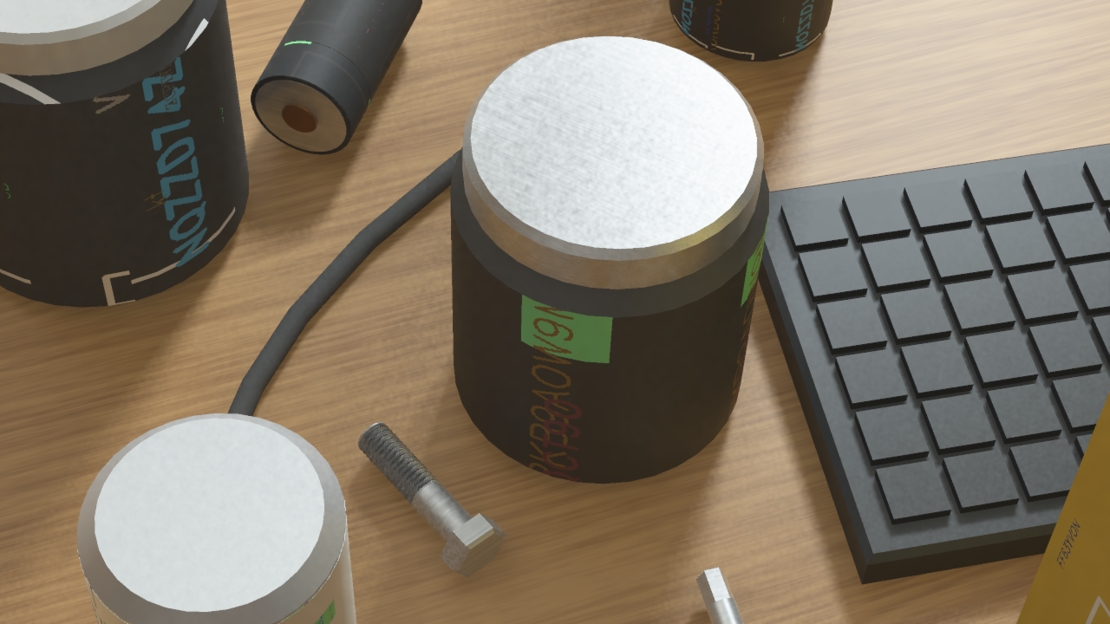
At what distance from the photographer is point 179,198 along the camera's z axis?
59.1 centimetres

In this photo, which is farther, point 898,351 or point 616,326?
point 898,351

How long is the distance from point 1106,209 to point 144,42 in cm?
28.6

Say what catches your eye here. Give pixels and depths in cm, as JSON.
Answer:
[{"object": "battery", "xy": [329, 70], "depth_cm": 63.5}, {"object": "bolt", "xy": [434, 503], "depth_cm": 56.5}]

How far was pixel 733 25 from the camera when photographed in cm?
66.9

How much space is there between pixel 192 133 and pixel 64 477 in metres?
0.101

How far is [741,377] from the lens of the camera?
0.597 m

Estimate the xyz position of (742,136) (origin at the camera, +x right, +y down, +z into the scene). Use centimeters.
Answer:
(4.7, -4.4, 52.9)

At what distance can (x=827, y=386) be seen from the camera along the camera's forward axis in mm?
590

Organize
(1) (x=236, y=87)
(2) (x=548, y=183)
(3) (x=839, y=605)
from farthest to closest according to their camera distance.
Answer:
(1) (x=236, y=87) → (3) (x=839, y=605) → (2) (x=548, y=183)

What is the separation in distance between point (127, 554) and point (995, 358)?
27.6 cm

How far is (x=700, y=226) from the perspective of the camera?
0.511 metres

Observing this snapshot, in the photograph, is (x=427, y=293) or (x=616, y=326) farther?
(x=427, y=293)

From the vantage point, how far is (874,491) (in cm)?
56.9

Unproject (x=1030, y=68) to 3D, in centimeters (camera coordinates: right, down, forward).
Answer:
(15.4, -7.9, 68.7)

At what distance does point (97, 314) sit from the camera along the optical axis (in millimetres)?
616

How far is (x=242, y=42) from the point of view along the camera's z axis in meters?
0.684

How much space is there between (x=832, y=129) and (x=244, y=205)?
0.185 metres
